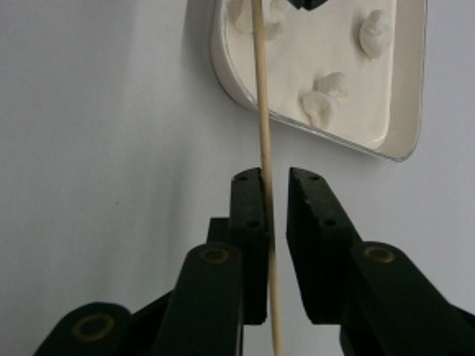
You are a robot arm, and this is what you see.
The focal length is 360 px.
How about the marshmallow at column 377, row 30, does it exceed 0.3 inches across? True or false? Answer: True
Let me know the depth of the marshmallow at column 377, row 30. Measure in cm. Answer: ~19.4 centimetres
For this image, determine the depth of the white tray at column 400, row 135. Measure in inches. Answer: ~8.6 inches
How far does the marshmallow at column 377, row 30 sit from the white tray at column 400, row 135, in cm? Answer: ~6.4 centimetres
